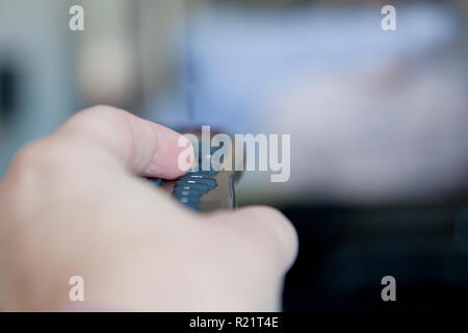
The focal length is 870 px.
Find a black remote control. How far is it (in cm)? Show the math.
Location: (203, 186)
Edge pixels: (148, 179), (234, 187)
Size in the image = sqrt((234 - 148)**2 + (187 - 179)**2) = 86 px
Actual size ~ 4.6 cm
Depth = focal length * actual size / size in the image = 870 * 4.6 / 86 = 46.5 cm
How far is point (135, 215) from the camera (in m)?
0.355
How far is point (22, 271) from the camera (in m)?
0.362
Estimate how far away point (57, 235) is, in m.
0.358
